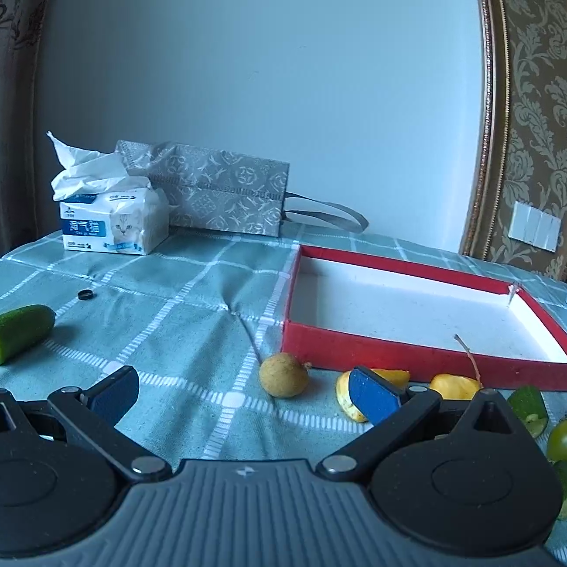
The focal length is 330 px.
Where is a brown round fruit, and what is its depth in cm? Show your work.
Pixel: (283, 376)
Endpoints: (261, 385), (305, 366)
Size in the image = √((305 − 261)² + (385 − 366)²) = 48 px
Physical size ≈ 2.9 cm
Depth = focal length × physical size ÷ size in the image = 330 × 2.9 ÷ 48 = 19.9 cm
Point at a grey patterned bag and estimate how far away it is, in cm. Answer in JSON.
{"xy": [222, 196], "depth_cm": 48.9}
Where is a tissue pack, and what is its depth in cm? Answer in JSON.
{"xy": [113, 220], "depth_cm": 37.7}
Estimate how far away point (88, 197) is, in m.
0.387
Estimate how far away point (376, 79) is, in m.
0.595
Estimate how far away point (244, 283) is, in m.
0.349
